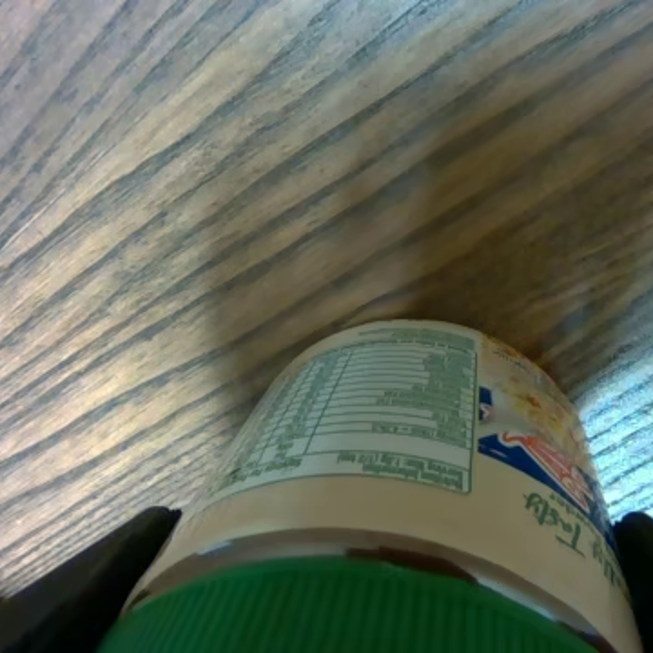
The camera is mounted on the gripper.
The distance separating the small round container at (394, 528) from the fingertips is thirty-five millimetres.
